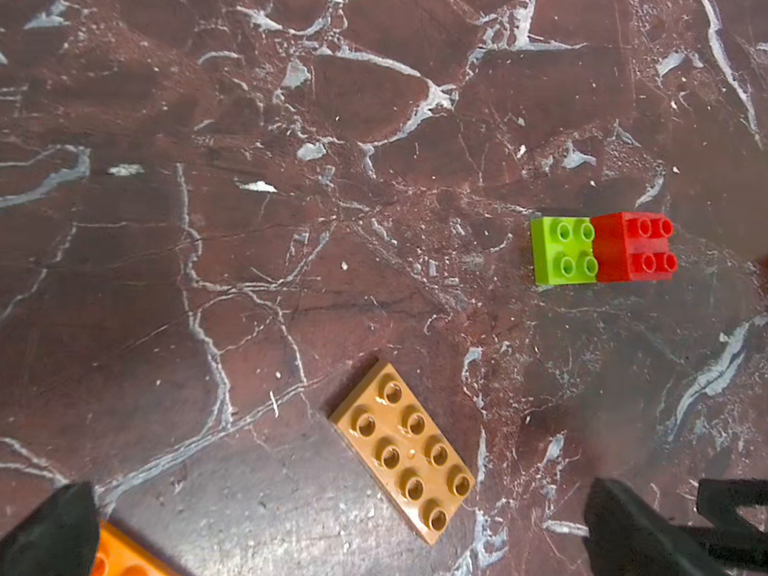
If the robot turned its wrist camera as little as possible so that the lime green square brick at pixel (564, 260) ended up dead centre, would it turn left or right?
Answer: right
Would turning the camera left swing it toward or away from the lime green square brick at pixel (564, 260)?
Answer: away from
